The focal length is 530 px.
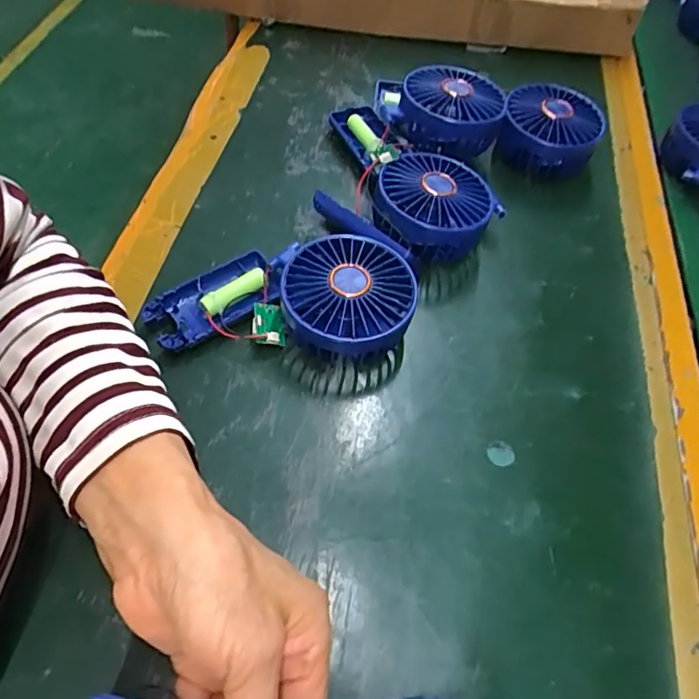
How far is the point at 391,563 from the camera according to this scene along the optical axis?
0.940 ft

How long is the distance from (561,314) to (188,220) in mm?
294

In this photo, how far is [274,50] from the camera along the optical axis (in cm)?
56.8

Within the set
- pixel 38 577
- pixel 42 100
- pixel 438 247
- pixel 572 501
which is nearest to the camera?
pixel 38 577

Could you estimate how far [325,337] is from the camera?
1.050 feet

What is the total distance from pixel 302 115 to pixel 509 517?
1.298 feet

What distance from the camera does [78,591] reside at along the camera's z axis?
0.879 feet

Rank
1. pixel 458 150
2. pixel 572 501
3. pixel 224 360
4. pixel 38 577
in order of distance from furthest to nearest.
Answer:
pixel 458 150 → pixel 224 360 → pixel 572 501 → pixel 38 577

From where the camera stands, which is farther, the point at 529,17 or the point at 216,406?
the point at 529,17

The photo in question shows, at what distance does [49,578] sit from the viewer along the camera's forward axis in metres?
0.273

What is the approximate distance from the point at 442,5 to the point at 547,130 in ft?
0.661

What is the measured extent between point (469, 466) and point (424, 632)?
0.096 m

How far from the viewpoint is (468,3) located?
1.774 ft

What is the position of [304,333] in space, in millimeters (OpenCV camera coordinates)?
(-28, -10, 328)

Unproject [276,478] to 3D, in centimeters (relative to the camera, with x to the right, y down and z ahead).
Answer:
(-4.3, 7.5, 30.7)

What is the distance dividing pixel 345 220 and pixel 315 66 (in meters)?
0.254

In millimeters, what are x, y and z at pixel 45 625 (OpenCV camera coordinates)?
(-149, 136, 259)

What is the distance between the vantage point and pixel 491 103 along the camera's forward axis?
0.441 meters

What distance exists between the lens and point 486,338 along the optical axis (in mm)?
379

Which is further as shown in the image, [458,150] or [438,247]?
[458,150]

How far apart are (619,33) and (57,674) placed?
0.731 m

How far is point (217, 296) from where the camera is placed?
35.8cm
